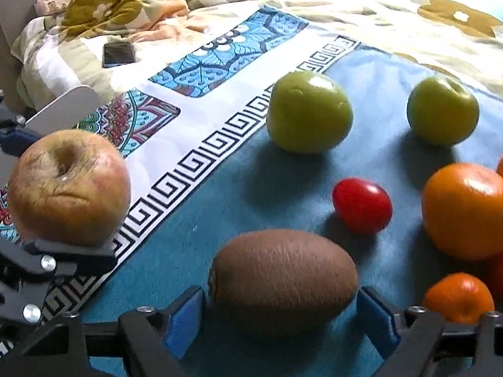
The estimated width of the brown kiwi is 2.6 inches.
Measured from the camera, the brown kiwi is 5.4 inches away.
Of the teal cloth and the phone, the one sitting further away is the phone.
